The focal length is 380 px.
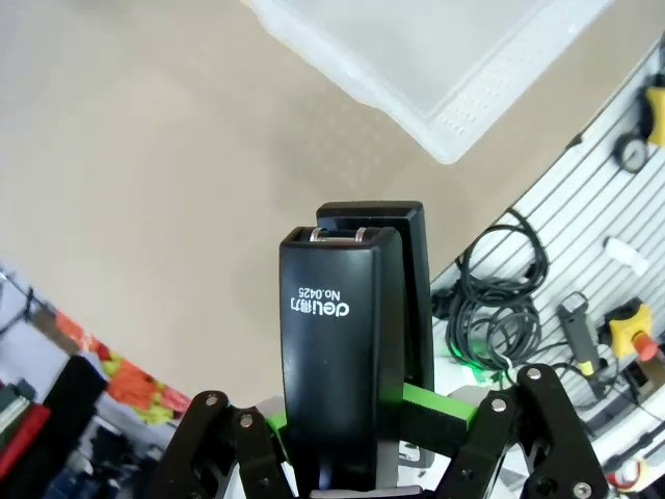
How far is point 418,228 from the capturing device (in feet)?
0.352

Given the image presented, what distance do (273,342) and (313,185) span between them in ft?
0.600

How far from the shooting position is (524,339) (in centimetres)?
51.7

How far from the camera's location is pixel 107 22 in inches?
9.72

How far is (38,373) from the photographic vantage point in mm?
1426

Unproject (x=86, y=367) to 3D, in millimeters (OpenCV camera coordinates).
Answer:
(-1008, 457, 1265)

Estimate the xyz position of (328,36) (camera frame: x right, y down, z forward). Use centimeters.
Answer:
(-0.4, -16.6, 25.5)

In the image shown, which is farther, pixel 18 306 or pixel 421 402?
pixel 18 306

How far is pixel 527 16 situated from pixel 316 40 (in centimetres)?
18.4

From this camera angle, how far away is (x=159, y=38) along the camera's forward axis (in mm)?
258

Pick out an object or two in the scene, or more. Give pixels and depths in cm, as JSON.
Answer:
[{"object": "larger basket", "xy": [458, 72], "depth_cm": 26.5}]

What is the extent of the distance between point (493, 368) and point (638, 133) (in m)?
0.412

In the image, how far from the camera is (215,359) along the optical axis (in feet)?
1.380

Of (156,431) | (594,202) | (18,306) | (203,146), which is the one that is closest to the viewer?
(203,146)

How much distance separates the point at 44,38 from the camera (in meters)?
0.246

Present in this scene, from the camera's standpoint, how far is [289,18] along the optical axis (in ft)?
0.650

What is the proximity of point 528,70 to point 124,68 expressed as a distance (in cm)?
32.2
